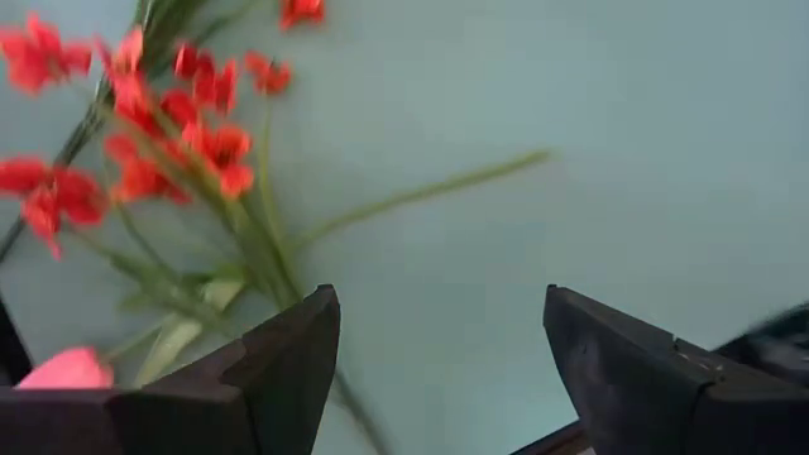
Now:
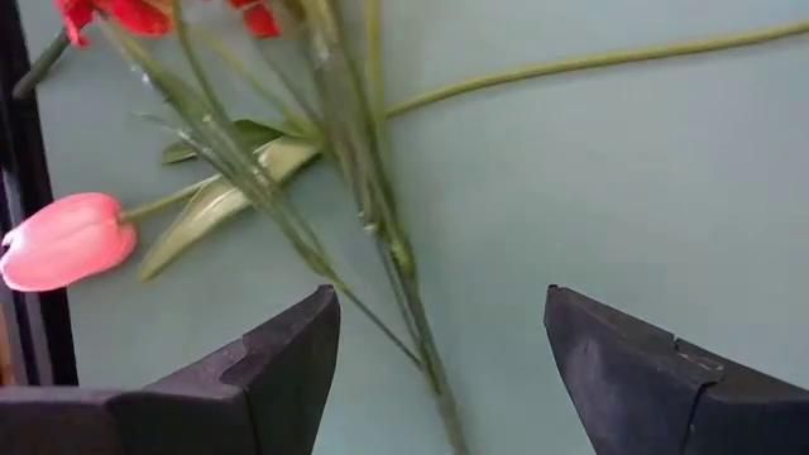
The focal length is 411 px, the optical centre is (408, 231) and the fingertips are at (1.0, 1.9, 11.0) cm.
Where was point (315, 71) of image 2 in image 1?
[235, 235]
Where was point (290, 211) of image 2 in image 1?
[235, 330]
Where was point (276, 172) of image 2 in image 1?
[219, 304]
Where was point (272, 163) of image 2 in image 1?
[214, 298]
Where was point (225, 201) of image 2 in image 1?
[186, 331]
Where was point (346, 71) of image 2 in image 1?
[255, 227]
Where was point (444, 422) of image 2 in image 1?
[366, 438]
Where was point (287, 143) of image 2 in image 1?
[220, 282]
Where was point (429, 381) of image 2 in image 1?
[350, 414]
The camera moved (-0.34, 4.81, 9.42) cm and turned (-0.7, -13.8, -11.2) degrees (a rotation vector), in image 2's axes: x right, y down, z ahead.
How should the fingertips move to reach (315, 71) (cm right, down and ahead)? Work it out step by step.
In image 1: (235, 235)
Lens distortion: small
Without the rotation = (235, 235) rotated by (0.7, 13.8, 11.2) degrees = (345, 208)
Disparity in y = 208 − 71 = 137 px
Pixels from centre = 208 − 231 = -23 px
Depth = (focal length × move down − pixels from centre × move ahead) / disparity = (411 × 4.81 − (-23) × 9.42) / 137 = (1976.91 − (-216.66)) / 137 = 2193.57 / 137 = 16.0 cm
Right of the camera = (x − centre x) × depth / focal length = (315 − 408) × 16.0 / 411 = -3.6 cm
Down from the camera = (y − centre y) × depth / focal length = (71 − 231) × 16.0 / 411 = -6.2 cm
Offset = (right, down, depth) − fingertips = (-3.6, -6.2, 16.0) − (1.0, 1.9, 11.0) = (-4.6, -8.1, 5.0) cm
Would closing now pinch that exact spot? no
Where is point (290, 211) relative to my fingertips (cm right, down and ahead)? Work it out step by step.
In image 1: (235, 330)
Lens distortion: small
Without the rotation = (235, 330) rotated by (0.7, 13.8, 11.2) degrees = (329, 294)
Disparity in y = 294 − 211 = 83 px
Pixels from centre = 294 − 231 = 63 px
Depth = (focal length × move down − pixels from centre × move ahead) / disparity = (411 × 4.81 − 63 × 9.42) / 83 = (1976.91 − 593.46) / 83 = 1383.45 / 83 = 16.7 cm
Right of the camera = (x − centre x) × depth / focal length = (290 − 408) × 16.7 / 411 = -4.8 cm
Down from the camera = (y − centre y) × depth / focal length = (211 − 231) × 16.7 / 411 = -0.8 cm
Offset = (right, down, depth) − fingertips = (-4.8, -0.8, 16.7) − (1.0, 1.9, 11.0) = (-5.8, -2.7, 5.7) cm
Would closing now pinch that exact spot? no
